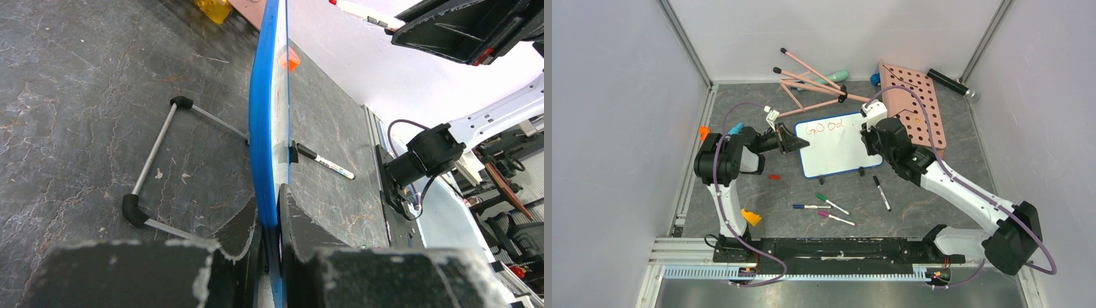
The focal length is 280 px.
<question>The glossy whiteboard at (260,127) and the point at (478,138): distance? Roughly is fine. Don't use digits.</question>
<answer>fifty-seven centimetres</answer>
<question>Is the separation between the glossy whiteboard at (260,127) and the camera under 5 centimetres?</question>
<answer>nope</answer>
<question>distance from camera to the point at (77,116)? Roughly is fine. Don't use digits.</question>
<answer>twenty-two centimetres</answer>
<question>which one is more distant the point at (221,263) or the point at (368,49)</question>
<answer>the point at (368,49)</answer>
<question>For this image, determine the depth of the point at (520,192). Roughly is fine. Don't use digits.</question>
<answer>two hundred seventy-three centimetres</answer>
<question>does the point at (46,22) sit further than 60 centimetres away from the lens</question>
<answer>nope</answer>
